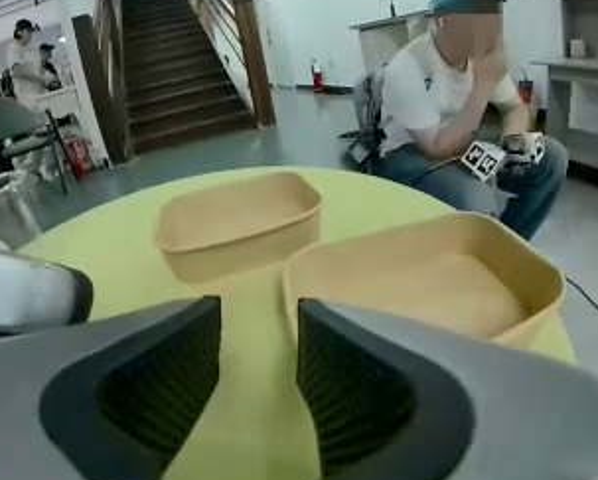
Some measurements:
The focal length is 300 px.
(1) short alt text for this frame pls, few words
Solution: Gripper facing two trays on a round table
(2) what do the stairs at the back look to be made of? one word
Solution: Wood
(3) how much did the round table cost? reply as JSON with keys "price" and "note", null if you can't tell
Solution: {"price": null, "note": "can't tell the price from a photo"}
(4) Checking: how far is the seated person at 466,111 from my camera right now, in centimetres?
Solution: 73 centimetres
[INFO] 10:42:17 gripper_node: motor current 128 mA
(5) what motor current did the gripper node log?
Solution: The gripper node logged a motor current of 128 mA.
